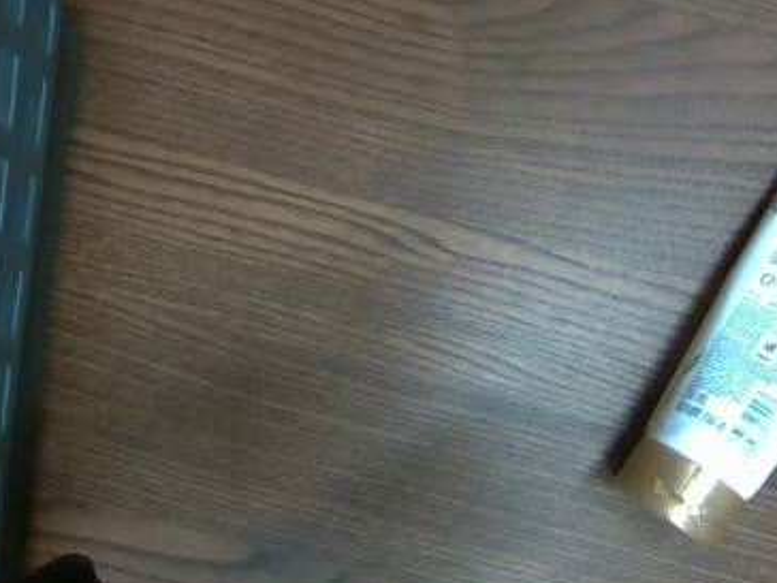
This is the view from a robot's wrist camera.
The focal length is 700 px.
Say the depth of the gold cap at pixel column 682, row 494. 0.270 meters
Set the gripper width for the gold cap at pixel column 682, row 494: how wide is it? 0.024 meters
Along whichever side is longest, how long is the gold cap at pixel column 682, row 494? 0.047 meters
